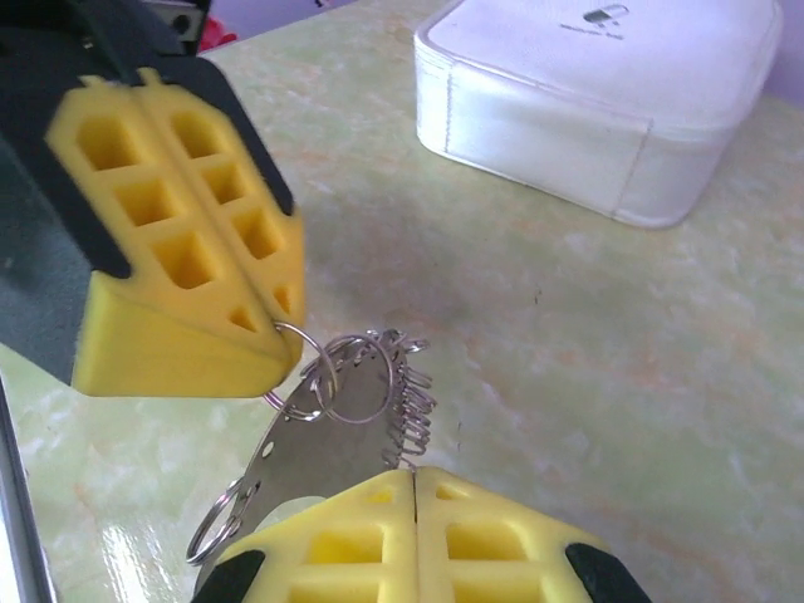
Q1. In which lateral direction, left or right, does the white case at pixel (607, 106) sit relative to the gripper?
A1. Right

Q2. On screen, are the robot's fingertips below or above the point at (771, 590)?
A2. Above

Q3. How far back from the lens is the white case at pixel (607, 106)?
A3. About 33.8 centimetres

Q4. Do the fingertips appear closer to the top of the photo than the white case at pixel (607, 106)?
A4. No

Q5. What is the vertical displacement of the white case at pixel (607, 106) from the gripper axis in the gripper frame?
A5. 5.5 centimetres up

